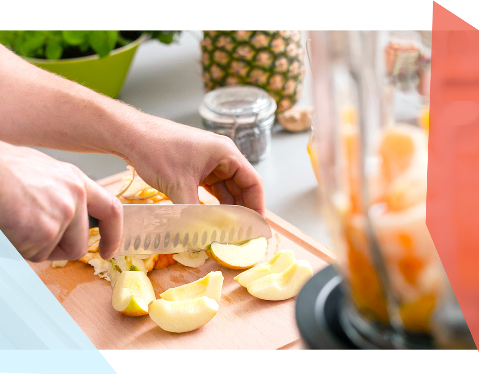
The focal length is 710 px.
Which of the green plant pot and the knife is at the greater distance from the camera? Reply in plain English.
Between the knife and the green plant pot, the one that lies farther from the camera is the green plant pot.
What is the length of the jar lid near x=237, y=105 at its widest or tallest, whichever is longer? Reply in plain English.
The longest measurement of the jar lid near x=237, y=105 is around 3.6 in.
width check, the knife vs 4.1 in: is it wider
Nope.
